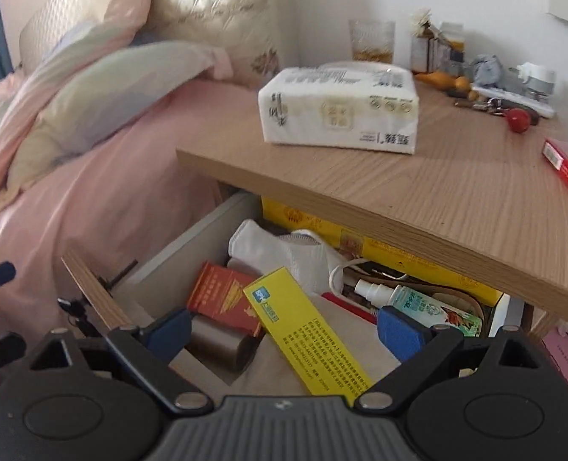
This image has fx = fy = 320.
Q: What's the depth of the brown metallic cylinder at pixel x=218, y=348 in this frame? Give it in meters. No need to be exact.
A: 0.27 meters
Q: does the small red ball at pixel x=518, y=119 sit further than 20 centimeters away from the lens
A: yes
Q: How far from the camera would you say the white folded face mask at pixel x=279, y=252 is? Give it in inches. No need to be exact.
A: 12 inches
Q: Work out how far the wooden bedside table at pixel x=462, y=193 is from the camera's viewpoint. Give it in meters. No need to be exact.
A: 0.21 meters
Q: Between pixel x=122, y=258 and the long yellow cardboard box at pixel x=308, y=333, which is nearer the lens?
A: the long yellow cardboard box at pixel x=308, y=333
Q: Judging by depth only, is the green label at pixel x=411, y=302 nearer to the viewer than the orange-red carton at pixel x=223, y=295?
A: yes
